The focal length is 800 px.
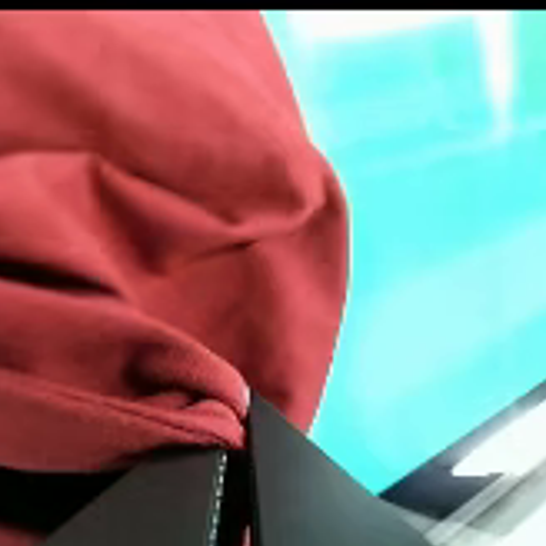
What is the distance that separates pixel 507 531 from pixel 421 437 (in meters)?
0.114

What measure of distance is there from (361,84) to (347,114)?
19 millimetres

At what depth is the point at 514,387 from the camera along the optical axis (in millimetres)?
521

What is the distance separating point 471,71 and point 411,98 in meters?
0.058

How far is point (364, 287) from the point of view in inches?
16.48

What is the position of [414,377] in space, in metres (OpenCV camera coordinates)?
(0.080, 0.059, 0.453)

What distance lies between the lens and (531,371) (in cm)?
53.3

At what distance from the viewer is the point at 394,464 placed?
1.463 feet

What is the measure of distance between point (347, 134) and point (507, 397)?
0.217 m

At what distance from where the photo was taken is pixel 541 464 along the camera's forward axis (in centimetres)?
55.1

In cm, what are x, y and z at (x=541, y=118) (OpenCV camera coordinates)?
(17.0, -9.8, 52.0)

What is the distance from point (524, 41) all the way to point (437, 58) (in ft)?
0.284

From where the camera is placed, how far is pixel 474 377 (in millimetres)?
491

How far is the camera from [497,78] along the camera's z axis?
0.488 m

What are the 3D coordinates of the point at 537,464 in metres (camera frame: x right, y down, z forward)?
(0.180, 0.131, 0.549)

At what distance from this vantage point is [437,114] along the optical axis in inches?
17.80

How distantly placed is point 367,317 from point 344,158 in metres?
0.084

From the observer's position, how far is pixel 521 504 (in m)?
0.530
